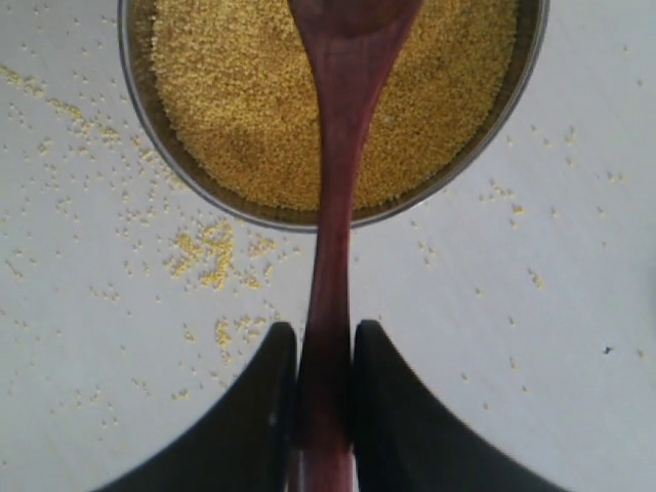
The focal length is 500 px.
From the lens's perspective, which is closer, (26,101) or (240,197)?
(240,197)

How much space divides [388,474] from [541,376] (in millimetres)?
166

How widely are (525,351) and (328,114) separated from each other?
0.15 m

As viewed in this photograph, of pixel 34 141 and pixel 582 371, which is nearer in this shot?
pixel 582 371

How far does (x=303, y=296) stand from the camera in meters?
0.23

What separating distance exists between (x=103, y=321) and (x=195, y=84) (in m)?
0.14

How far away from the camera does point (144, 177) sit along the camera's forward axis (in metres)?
0.25

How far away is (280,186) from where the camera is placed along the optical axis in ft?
0.61

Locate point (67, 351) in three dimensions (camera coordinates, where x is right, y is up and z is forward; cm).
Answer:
(-13.7, -6.7, 27.0)

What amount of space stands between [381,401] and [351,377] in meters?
0.02

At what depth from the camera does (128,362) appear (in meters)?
0.26

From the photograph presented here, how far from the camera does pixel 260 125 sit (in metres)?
0.18

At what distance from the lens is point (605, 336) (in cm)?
20.3

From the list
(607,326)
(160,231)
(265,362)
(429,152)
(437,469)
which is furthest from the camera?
(160,231)

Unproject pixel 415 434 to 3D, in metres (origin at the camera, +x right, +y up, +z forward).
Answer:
(0.013, -0.030, 0.073)

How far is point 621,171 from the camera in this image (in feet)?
0.65

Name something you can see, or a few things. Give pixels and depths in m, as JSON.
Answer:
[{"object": "millet", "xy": [236, 103], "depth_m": 0.184}, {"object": "wooden spoon", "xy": [333, 205], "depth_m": 0.105}]

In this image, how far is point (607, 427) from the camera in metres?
0.20
